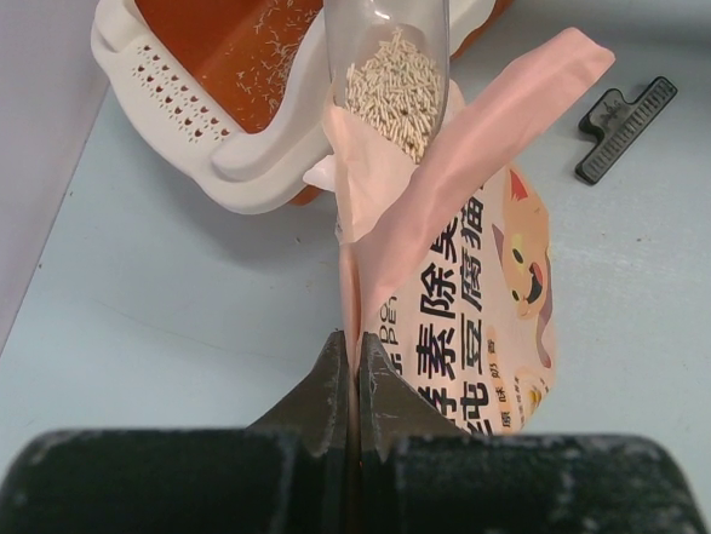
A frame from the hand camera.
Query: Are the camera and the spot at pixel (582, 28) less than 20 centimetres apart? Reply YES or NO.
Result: NO.
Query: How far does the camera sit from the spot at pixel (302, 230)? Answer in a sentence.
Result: It's about 46 centimetres away.
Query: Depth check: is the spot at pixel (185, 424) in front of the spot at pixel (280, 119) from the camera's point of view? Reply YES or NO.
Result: NO.
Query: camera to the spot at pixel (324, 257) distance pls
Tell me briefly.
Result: About 45 centimetres from the camera.
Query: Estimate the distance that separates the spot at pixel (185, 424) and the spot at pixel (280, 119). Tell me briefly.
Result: roughly 30 centimetres
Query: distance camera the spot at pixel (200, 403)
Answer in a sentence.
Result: Its depth is about 45 centimetres.
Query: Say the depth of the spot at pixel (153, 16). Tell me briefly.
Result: Estimated at 45 centimetres.
